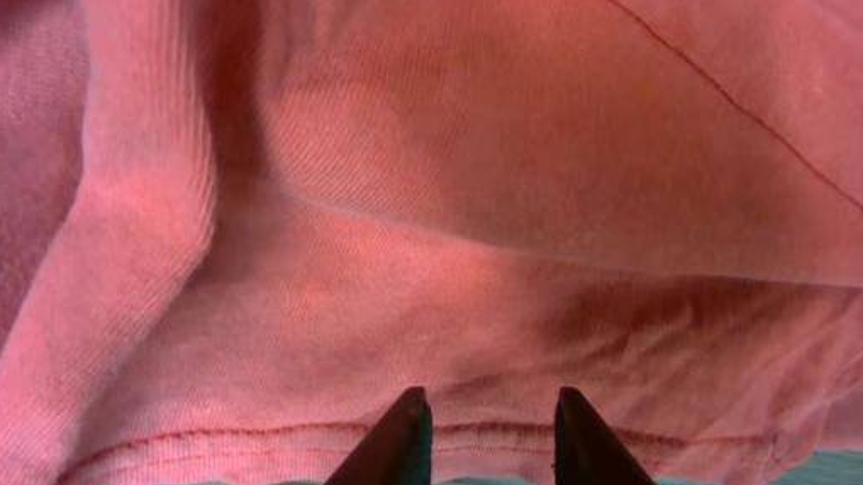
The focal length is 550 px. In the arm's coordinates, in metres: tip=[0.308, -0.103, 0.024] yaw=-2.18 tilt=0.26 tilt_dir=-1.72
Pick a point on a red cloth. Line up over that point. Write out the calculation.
Red cloth: at (490, 158)
Going straight down, the gripper lands at: (463, 330)
Gap right in the image ≈ 0.004 m
Gap up in the image ≈ 0.040 m
Image right, in the arm's axes = (cos(yaw), sin(yaw)) = (cos(-2.18), sin(-2.18)) = (-0.572, -0.820)
Image up, in the arm's axes = (-sin(yaw), cos(yaw)) = (0.820, -0.572)
Move = gap right * image right + gap up * image up = 0.004 * (-0.572, -0.820) + 0.040 * (0.820, -0.572) = (0.031, -0.026) m
Target = tip + move = (0.308, -0.103) + (0.031, -0.026) = (0.339, -0.129) m
Length of the move = sqrt(0.031^2 + (-0.026)^2) = 0.040 m
Lined up to begin with (within 0.02 m)? 0.040 >= 0.02, so no
